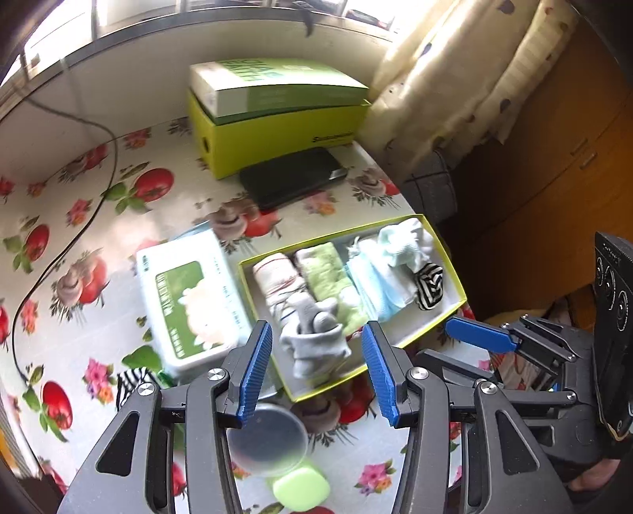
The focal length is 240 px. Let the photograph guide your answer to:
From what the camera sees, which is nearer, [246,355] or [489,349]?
[246,355]

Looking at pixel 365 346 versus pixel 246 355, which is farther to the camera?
pixel 365 346

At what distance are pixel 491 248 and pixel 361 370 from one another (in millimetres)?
926

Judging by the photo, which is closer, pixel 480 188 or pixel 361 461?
pixel 361 461

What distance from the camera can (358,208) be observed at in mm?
366

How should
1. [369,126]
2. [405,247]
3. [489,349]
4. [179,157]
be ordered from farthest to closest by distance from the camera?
1. [369,126]
2. [179,157]
3. [405,247]
4. [489,349]

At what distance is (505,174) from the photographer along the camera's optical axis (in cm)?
65.8

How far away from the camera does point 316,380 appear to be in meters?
0.23

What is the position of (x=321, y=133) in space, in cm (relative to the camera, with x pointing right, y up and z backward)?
(1.0, 21.7, -35.8)

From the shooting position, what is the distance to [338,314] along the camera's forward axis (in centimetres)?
24.3

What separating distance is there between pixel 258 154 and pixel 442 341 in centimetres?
38.6

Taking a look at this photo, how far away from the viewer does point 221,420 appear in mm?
64

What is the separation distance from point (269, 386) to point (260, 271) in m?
0.12

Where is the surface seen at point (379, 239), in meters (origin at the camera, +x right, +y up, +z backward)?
(0.086, 0.034, -0.316)

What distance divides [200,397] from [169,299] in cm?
14.8

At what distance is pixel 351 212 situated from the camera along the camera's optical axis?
358 mm

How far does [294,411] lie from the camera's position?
0.23 m

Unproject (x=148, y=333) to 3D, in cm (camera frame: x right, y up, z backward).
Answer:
(-18.5, -7.6, -21.8)

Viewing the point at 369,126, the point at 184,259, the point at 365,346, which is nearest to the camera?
the point at 365,346

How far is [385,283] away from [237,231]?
0.19 meters

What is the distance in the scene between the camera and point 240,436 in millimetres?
160

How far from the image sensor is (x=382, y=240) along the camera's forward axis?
0.31 m

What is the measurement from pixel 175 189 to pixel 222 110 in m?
0.14
